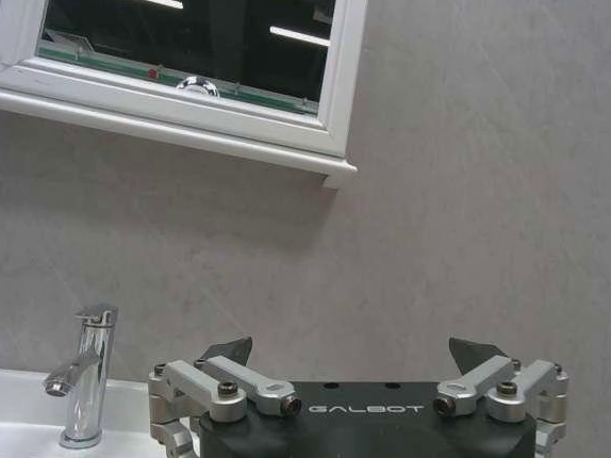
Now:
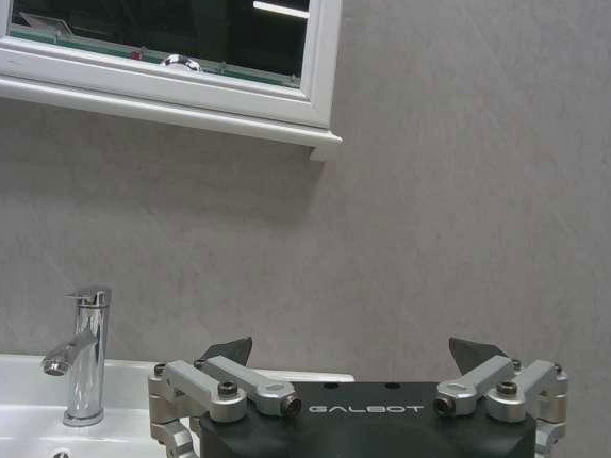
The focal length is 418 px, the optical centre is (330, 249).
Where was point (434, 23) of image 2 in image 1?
[451, 58]
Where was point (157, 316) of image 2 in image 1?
[161, 337]
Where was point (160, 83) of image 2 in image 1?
[177, 107]
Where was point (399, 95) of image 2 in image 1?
[414, 126]
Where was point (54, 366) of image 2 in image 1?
[56, 387]
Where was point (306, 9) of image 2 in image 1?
[324, 36]
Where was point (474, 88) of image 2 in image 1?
[488, 123]
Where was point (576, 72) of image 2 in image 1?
[589, 111]
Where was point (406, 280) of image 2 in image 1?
[414, 311]
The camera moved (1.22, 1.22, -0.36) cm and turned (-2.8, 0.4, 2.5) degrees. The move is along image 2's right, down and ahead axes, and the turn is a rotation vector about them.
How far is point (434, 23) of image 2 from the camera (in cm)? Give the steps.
Match in image 1: (451, 58)
Lens distortion: small
Without the rotation = (451, 58) rotated by (2.8, -0.4, -2.5) degrees = (442, 28)
Shift in x = 442 − 434 = 8 px, too small to triangulate
Estimated depth ≈ 75.9 cm
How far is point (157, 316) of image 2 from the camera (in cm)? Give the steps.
Match in image 1: (161, 337)
Lens distortion: small
Without the rotation = (161, 337) rotated by (2.8, -0.4, -2.5) degrees = (163, 323)
Shift in y = 323 − 316 = 7 px, too small to triangulate
Estimated depth ≈ 67.2 cm
